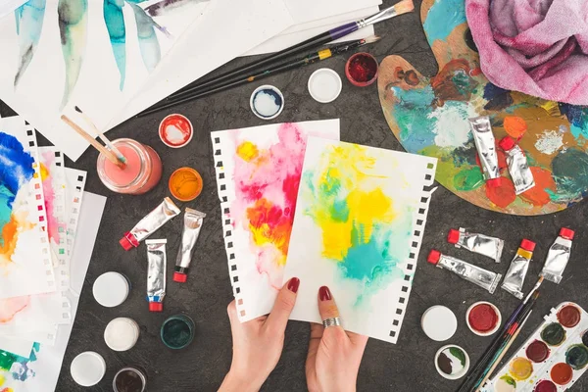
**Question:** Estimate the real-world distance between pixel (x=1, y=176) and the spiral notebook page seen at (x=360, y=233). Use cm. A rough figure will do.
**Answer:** 38

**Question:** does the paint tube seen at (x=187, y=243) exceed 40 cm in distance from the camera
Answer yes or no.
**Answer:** yes

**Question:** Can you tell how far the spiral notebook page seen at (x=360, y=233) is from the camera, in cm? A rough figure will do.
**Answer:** 62

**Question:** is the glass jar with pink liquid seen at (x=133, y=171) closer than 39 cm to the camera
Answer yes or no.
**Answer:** no

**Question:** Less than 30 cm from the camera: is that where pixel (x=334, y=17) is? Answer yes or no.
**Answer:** no

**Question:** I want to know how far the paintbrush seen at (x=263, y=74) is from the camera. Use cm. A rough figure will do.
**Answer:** 62

